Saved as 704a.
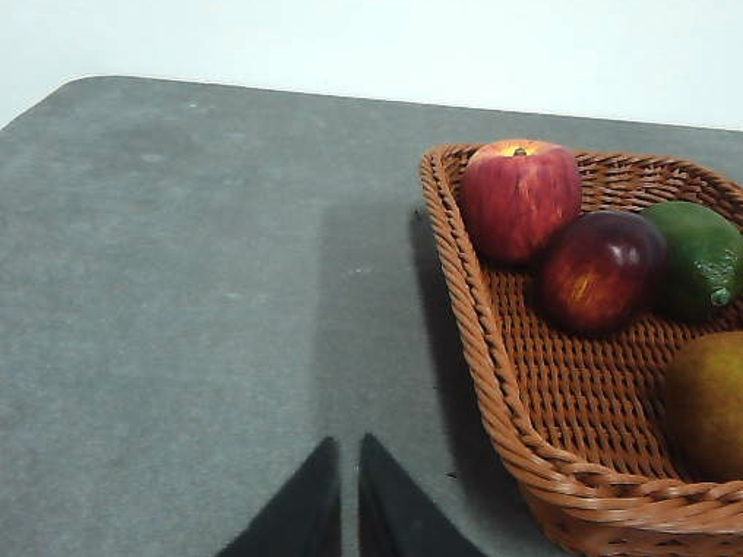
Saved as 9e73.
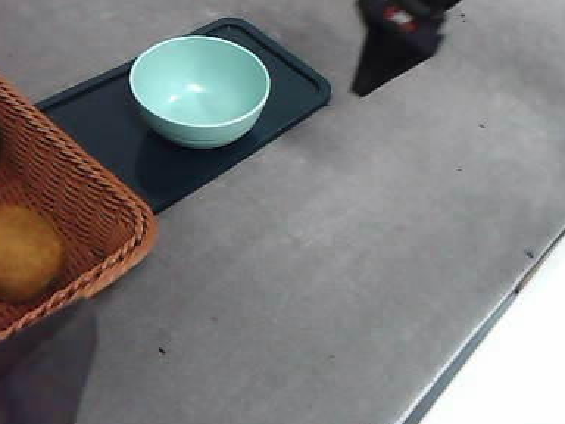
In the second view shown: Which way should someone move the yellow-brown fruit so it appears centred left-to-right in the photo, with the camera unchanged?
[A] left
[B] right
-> B
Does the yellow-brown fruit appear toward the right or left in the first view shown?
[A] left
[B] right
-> B
